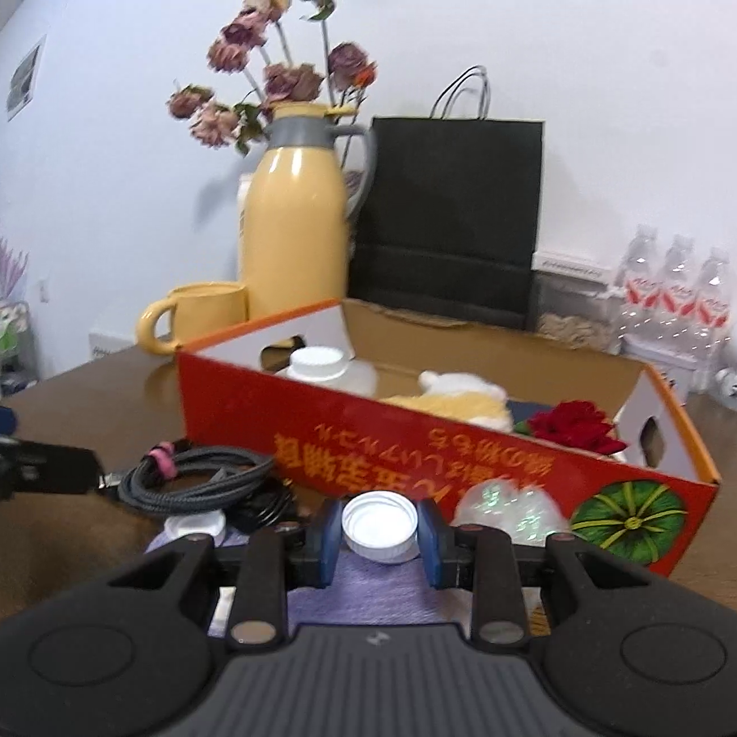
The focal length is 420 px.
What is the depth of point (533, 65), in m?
0.465
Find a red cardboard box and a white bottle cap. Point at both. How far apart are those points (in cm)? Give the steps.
Red cardboard box: pixel (339, 444), depth ~ 22.5 cm
White bottle cap: pixel (314, 364), depth ~ 28.6 cm
Gap in the image plane ~ 5.4 cm
Depth gap = 28.6 - 22.5 = 6.1 cm
Straight-line distance = sqrt(gap in the image plane**2 + depth gap**2) = sqrt(5.4**2 + 6.1**2) = 8.1 cm
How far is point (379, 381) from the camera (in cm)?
42.6
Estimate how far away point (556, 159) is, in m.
0.518
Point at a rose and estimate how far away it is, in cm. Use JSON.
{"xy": [191, 98], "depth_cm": 51.2}
